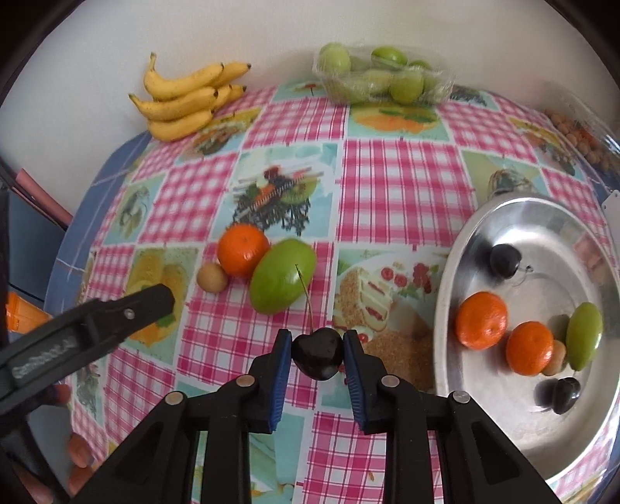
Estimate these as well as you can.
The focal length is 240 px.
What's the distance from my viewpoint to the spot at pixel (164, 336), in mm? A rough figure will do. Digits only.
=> 183
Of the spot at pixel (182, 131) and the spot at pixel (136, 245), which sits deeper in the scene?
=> spot at pixel (182, 131)
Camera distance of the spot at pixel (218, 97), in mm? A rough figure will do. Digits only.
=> 287
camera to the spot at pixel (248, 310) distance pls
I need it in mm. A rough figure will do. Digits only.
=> 176
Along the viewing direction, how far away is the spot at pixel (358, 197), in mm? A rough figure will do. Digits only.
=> 193
